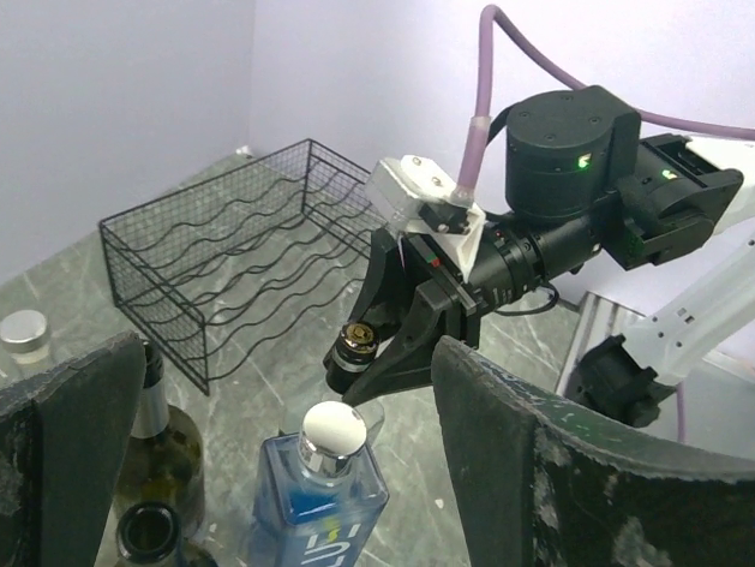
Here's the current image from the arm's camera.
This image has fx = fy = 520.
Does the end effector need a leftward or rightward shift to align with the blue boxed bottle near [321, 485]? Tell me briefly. My answer: right.
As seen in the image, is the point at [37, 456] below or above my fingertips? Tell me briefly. In the image, the point at [37, 456] is below the fingertips.
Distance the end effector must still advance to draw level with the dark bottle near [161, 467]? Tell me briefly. Approximately 4.3 cm.
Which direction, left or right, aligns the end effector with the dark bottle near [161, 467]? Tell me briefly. My answer: left.
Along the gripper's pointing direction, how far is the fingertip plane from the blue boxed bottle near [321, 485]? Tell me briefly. 0.9 cm in the pointing direction.
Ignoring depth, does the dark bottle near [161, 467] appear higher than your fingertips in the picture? No.
